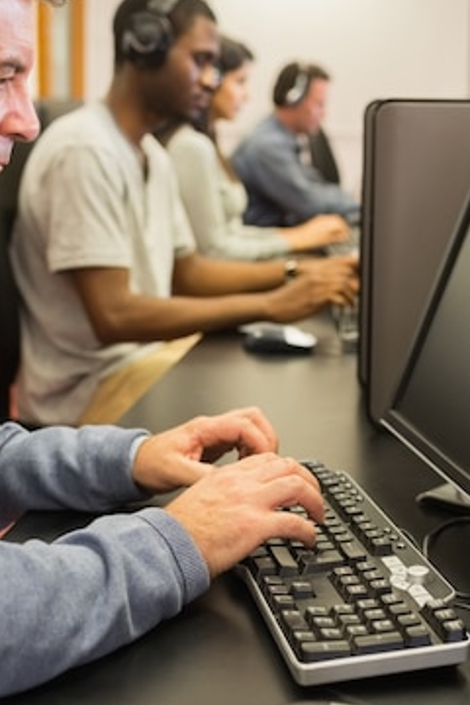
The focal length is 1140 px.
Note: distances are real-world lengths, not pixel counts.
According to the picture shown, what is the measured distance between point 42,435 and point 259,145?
351 centimetres

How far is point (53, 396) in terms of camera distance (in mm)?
2161

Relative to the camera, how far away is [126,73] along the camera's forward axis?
2.24 m

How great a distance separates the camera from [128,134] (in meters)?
2.24

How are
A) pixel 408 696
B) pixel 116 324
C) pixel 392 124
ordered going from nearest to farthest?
pixel 408 696 → pixel 392 124 → pixel 116 324

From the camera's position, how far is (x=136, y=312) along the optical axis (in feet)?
6.55

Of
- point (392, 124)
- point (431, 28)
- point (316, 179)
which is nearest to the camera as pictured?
point (392, 124)

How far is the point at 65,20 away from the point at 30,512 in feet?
21.2

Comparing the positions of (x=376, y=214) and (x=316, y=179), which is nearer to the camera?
(x=376, y=214)

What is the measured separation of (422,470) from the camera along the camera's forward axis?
1210 millimetres

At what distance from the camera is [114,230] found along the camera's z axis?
202cm

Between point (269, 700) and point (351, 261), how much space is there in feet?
4.59

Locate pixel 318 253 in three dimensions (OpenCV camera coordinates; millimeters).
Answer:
(246, -292, 3357)

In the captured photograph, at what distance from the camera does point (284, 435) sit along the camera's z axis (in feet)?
4.38

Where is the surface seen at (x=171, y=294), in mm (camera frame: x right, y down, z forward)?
(-139, -127, 2501)

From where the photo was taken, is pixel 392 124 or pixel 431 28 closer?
pixel 392 124

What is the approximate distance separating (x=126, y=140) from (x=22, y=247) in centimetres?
30

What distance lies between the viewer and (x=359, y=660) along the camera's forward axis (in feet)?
2.38

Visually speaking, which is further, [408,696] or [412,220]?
[412,220]

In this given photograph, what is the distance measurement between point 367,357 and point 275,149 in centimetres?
313

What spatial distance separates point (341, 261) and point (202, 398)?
629 mm

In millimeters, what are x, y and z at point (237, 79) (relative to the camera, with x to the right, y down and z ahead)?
(11, -1075, 4444)

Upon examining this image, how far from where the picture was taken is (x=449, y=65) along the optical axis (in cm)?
690
